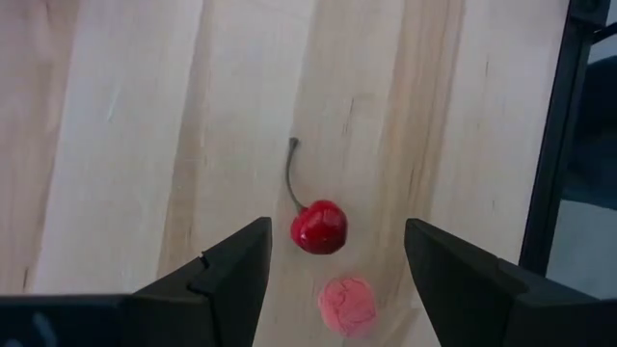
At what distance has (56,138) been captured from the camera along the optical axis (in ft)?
0.37

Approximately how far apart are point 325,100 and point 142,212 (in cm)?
8.7

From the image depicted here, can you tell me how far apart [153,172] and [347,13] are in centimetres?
10.5

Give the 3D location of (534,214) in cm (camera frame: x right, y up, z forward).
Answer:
(11.8, -2.0, 16.3)

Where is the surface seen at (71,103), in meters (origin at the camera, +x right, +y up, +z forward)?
(-0.088, 0.027, 0.114)

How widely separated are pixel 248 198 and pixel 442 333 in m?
0.08

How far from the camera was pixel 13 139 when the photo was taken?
4.34 inches

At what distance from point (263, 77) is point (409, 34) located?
7.1 centimetres

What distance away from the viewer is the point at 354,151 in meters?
0.14

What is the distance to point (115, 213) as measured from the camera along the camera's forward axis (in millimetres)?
119

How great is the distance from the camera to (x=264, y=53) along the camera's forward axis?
12.9 centimetres

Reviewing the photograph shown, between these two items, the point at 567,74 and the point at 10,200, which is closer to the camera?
the point at 10,200

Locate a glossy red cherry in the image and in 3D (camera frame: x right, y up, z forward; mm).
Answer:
(320, 226), at (4, -20, 124)

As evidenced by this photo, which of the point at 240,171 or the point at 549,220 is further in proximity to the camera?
the point at 549,220

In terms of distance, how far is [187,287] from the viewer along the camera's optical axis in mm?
60

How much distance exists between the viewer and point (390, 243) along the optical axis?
0.481 ft

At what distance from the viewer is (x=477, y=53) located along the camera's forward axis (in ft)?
0.50
